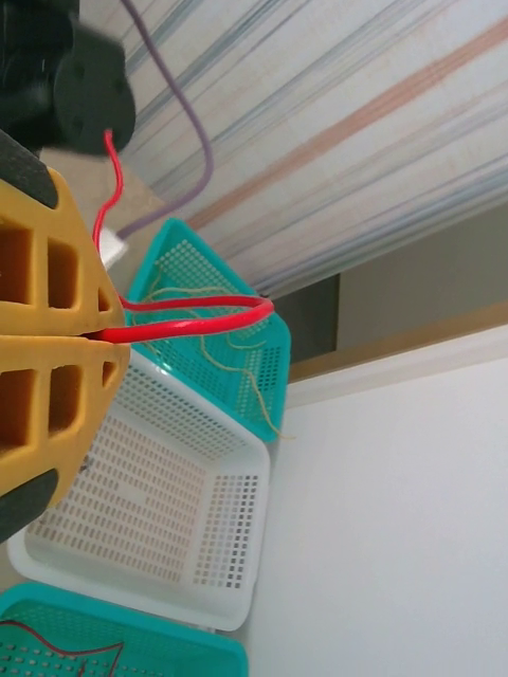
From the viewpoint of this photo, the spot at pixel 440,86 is 66.1 cm away.
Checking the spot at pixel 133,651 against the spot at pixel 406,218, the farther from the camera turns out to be the spot at pixel 406,218.
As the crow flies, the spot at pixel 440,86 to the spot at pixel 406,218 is 24.3 cm.
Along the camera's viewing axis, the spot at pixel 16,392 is 6.1 cm out.
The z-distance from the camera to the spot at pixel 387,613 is 55.0 cm.
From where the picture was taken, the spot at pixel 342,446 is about 76.0 cm away.
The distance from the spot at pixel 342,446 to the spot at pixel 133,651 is 43.8 cm.
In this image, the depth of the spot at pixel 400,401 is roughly 74.1 cm.
